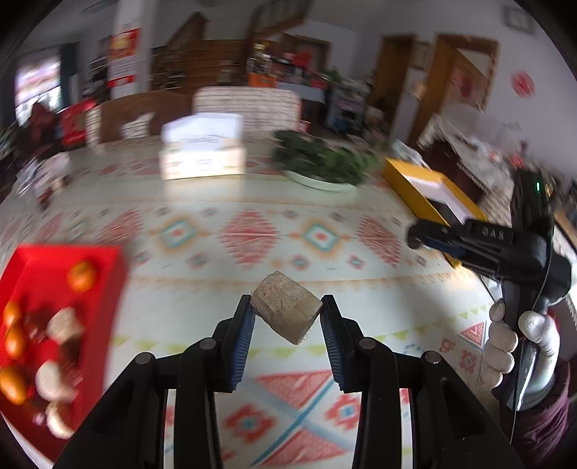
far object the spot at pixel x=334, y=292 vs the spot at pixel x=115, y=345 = the spot at pixel x=334, y=292
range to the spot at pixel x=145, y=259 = 8.5 inches
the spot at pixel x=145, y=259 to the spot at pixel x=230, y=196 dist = 6.3 inches
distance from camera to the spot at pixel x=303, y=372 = 6.3 inches
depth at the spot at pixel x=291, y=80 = 88.8 inches
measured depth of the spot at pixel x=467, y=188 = 43.7 inches
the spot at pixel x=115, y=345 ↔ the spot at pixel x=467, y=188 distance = 68.7 inches
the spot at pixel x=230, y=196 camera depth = 12.8 inches
